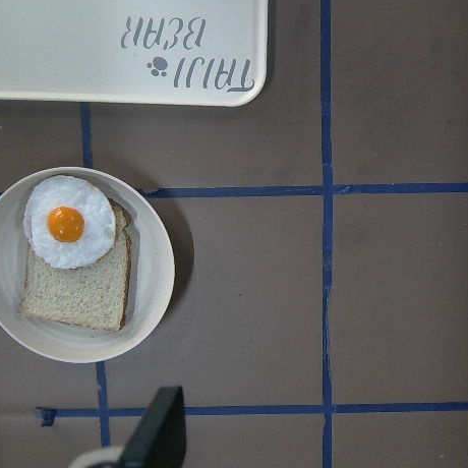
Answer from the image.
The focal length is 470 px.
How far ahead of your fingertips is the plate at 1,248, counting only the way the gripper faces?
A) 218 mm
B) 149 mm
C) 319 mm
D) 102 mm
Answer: C)
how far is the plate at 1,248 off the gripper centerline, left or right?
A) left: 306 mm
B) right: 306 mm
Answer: A)
